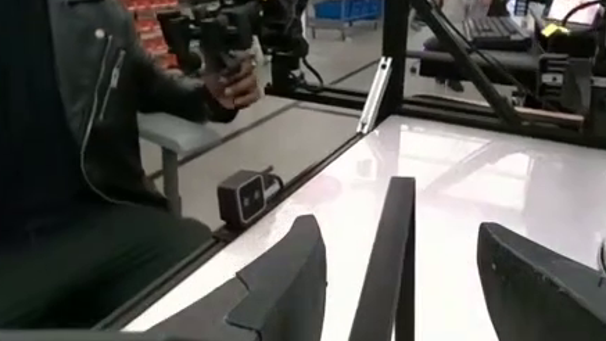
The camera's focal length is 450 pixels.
<question>The surface at column 282, row 2 — depth? Use millimetres.</question>
<answer>848</answer>
<question>Tell me whether the surface at column 570, row 74 is closer to the camera than the surface at column 393, row 268.</question>
<answer>No</answer>
<question>What's the z-distance of the surface at column 402, row 46 from the camera? Use millimetres.</question>
<answer>777</answer>
<question>Would the surface at column 584, row 334 be farther from the viewpoint than the surface at column 448, row 75?</question>
<answer>No</answer>
<question>Find the real distance, not the image one, between the surface at column 584, row 334 and the surface at column 425, row 247. Use millimetres.</question>
<answer>409</answer>
